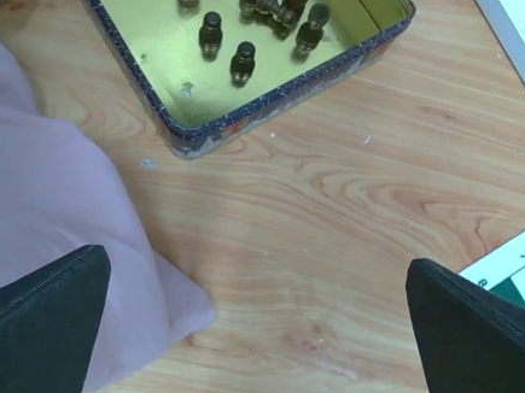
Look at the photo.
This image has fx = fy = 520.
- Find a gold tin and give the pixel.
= [159, 36]
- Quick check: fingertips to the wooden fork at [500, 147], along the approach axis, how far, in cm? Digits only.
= wooden fork not found
